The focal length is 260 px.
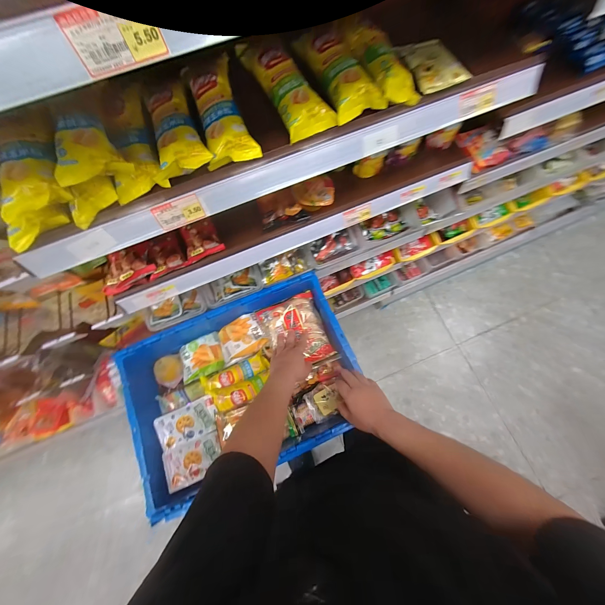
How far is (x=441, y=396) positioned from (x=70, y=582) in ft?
6.00

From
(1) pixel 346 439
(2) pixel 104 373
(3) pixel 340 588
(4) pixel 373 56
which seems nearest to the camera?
(3) pixel 340 588

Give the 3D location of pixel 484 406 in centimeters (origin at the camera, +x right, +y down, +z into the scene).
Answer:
(89.4, 50.9, 127.7)

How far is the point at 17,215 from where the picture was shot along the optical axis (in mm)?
330

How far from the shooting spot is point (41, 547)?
1.25 metres

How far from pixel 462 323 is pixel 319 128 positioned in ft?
4.36

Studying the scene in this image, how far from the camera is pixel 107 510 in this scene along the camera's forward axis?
1188 millimetres

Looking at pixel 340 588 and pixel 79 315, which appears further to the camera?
pixel 79 315

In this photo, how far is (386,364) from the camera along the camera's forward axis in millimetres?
1329

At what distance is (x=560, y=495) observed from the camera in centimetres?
114.0

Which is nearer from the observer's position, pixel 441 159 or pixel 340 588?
pixel 340 588

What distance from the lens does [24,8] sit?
256 millimetres

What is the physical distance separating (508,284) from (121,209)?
1730 mm

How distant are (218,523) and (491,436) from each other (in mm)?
1429

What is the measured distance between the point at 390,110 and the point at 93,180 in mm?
448

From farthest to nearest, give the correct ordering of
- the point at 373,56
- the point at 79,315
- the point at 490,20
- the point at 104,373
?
the point at 104,373 > the point at 79,315 > the point at 490,20 > the point at 373,56

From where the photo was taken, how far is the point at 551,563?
240 millimetres

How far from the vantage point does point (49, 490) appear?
4.022ft

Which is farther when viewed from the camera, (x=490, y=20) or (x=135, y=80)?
(x=490, y=20)

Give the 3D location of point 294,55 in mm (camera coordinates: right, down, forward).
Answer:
(-13, -434, 457)

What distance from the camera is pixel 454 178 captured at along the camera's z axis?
0.63 metres

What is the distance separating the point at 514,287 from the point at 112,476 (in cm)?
223.7

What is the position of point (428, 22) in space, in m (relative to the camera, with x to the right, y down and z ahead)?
(0.294, -0.655, 0.609)
